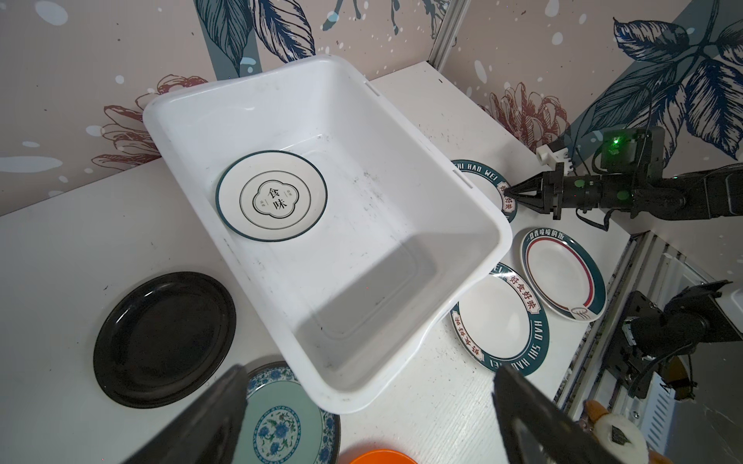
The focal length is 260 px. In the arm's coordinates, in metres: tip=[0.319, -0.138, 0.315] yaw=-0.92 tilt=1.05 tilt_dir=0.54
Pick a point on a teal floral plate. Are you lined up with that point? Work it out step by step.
Teal floral plate: at (290, 432)
Going straight down, the gripper lands at: (333, 394)
Gap right in the image: about -0.039 m
Gap up in the image: about -0.033 m
Image right, in the arm's axes = (cos(yaw), sin(yaw)) = (cos(-0.92), sin(-0.92)) = (0.606, -0.796)
Image up, in the arm's axes = (-sin(yaw), cos(yaw)) = (0.796, 0.606)
Move = gap right * image right + gap up * image up = -0.039 * (0.606, -0.796) + (-0.033) * (0.796, 0.606) = (-0.050, 0.011) m
New position = tip + move = (0.319, -0.138) + (-0.050, 0.011) = (0.269, -0.127) m
Length of the move = sqrt((-0.050)^2 + 0.011^2) = 0.051 m
Lined up (within 0.02 m)? 0.051 >= 0.02, so no
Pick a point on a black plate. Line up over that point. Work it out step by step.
Black plate: at (166, 334)
Going straight down, the gripper lands at: (333, 394)
Gap right in the image: about -0.207 m
Gap up in the image: about 0.067 m
Image right, in the arm's axes = (cos(yaw), sin(yaw)) = (cos(-0.92), sin(-0.92)) = (0.606, -0.796)
Image up, in the arm's axes = (-sin(yaw), cos(yaw)) = (0.796, 0.606)
Move = gap right * image right + gap up * image up = -0.207 * (0.606, -0.796) + 0.067 * (0.796, 0.606) = (-0.072, 0.205) m
New position = tip + move = (0.319, -0.138) + (-0.072, 0.205) = (0.247, 0.067) m
Length of the move = sqrt((-0.072)^2 + 0.205^2) = 0.217 m
Lined up already (within 0.02 m)? 0.217 >= 0.02, so no
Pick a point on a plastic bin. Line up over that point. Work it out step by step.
Plastic bin: at (349, 290)
Going straight down, the gripper lands at: (333, 394)
Gap right in the image: about 0.028 m
Gap up in the image: about 0.136 m
Image right, in the arm's axes = (cos(yaw), sin(yaw)) = (cos(-0.92), sin(-0.92)) = (0.606, -0.796)
Image up, in the arm's axes = (-sin(yaw), cos(yaw)) = (0.796, 0.606)
Move = gap right * image right + gap up * image up = 0.028 * (0.606, -0.796) + 0.136 * (0.796, 0.606) = (0.125, 0.060) m
New position = tip + move = (0.319, -0.138) + (0.125, 0.060) = (0.444, -0.078) m
Length of the move = sqrt(0.125^2 + 0.060^2) = 0.139 m
Lined up already (within 0.02 m)? 0.139 >= 0.02, so no
